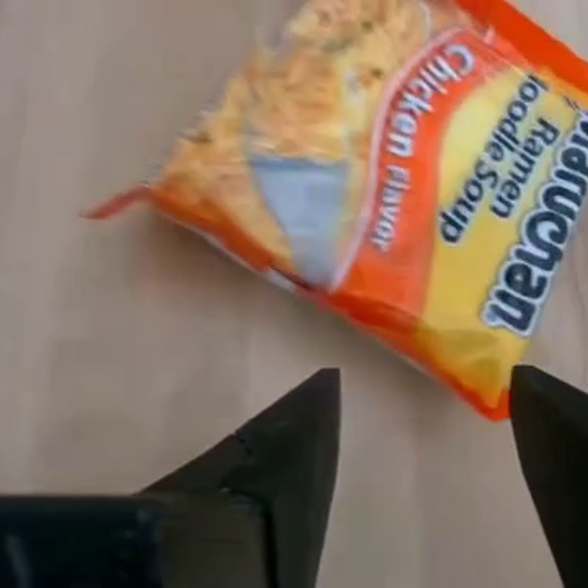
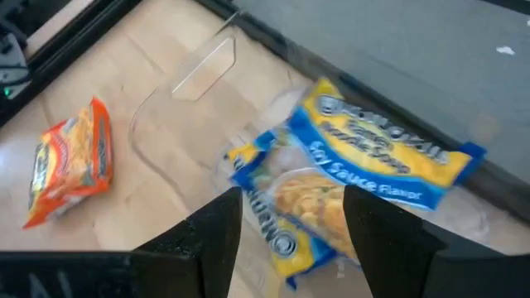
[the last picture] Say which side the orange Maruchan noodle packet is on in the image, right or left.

Left

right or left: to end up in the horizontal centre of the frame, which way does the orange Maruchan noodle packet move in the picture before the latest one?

Left

